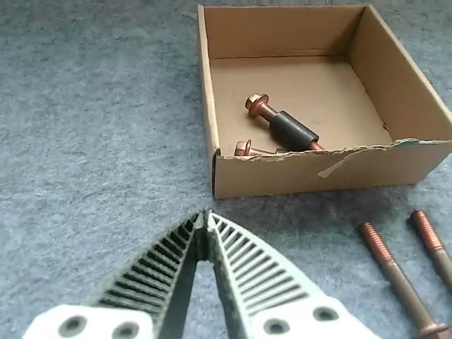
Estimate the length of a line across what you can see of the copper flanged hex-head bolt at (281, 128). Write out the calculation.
Actual size ≈ 2.1 cm
Edge pixels: (275, 137), (291, 116)
Apparent size = √((291 - 275)² + (137 - 116)²) = 26 px
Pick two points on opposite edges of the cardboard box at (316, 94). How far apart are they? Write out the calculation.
Actual size ≈ 15.5 cm
Edge pixels: (204, 102), (431, 86)
Apparent size = √((431 - 204)² + (102 - 86)²) = 228 px
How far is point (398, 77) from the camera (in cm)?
24.5
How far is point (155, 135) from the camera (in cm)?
24.7
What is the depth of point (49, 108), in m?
0.259
